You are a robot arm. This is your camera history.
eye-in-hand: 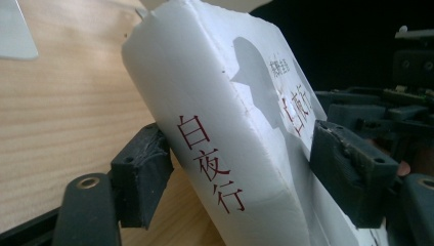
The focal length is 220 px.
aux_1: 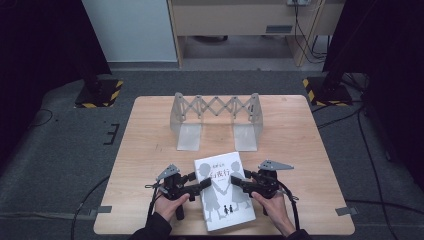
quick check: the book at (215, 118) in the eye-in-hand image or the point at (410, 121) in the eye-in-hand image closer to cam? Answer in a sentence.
Between the book at (215, 118) in the eye-in-hand image and the point at (410, 121) in the eye-in-hand image, the one that comes first in depth is the book at (215, 118) in the eye-in-hand image.
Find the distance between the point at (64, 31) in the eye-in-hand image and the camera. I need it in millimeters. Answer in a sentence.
The distance between the lens and the point at (64, 31) in the eye-in-hand image is 197mm.
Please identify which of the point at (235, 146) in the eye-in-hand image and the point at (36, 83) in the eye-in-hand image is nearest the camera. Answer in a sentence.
Depth-wise, of the point at (235, 146) in the eye-in-hand image and the point at (36, 83) in the eye-in-hand image, the nearer is the point at (235, 146) in the eye-in-hand image.
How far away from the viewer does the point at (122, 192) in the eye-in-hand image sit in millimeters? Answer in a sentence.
The camera is separated from the point at (122, 192) in the eye-in-hand image by 68mm.
